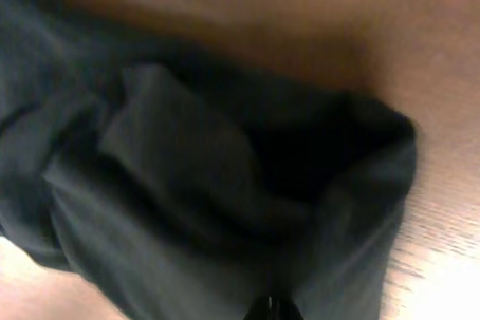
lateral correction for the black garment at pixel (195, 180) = Left
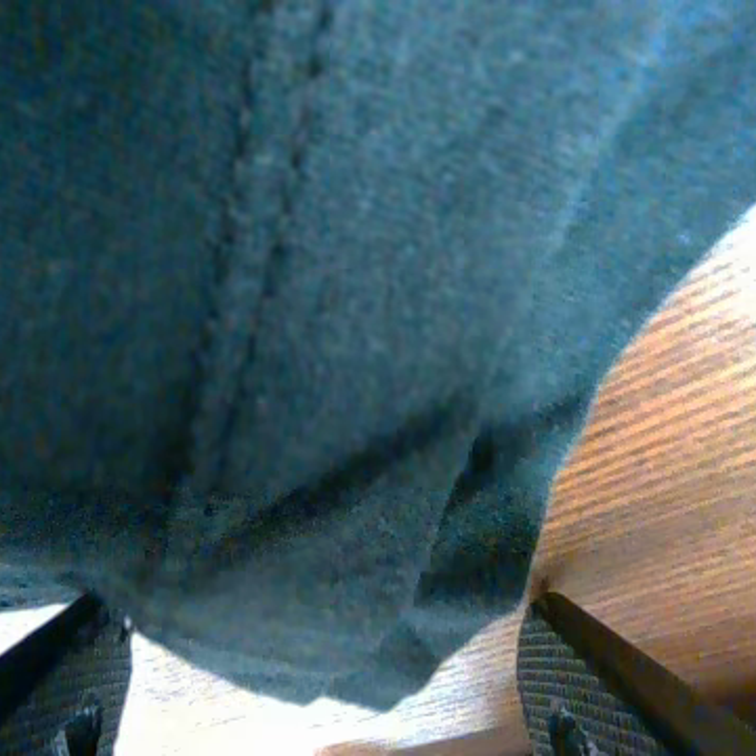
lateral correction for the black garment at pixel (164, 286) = Left
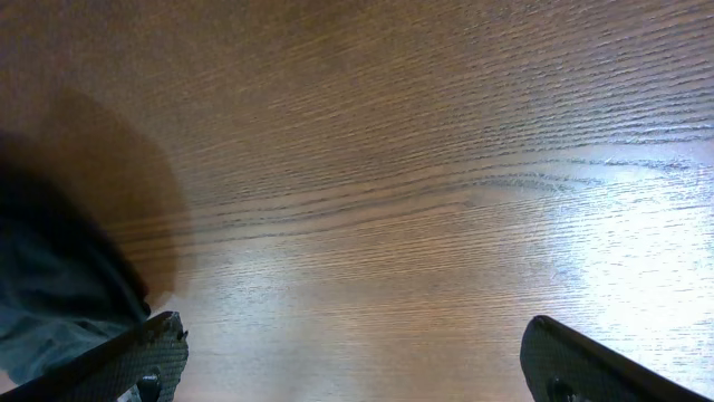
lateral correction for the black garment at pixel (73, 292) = Left
